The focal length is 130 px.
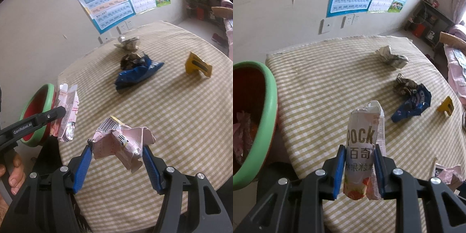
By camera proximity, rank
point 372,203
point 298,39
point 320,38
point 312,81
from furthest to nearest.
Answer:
point 320,38, point 298,39, point 312,81, point 372,203

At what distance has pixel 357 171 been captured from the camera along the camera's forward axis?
0.105 m

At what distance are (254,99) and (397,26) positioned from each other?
1936 mm

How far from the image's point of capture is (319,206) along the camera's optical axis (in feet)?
0.172

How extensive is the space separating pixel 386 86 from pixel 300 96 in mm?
176

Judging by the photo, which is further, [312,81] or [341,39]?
[341,39]

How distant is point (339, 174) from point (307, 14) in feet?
1.913

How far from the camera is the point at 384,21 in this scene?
987 millimetres

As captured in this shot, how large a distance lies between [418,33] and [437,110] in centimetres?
225.3

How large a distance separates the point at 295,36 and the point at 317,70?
1.213ft

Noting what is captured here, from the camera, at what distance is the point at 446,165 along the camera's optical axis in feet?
0.693

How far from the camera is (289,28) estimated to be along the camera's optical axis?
37.3 centimetres

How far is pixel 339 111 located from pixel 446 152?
26.6 cm

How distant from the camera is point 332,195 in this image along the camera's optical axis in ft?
0.208

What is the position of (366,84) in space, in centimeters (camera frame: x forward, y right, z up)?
(24.8, 3.4, 6.4)

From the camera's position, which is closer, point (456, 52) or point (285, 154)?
point (285, 154)

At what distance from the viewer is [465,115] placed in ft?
1.001

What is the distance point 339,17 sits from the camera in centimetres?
53.7

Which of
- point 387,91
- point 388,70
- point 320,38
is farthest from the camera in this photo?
point 320,38

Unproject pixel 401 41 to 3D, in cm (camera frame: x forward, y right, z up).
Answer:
(40.3, 19.9, 29.6)

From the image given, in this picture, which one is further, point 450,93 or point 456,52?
point 456,52

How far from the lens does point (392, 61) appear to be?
0.276 meters

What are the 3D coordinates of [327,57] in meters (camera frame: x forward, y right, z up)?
(0.259, -0.051, 0.131)
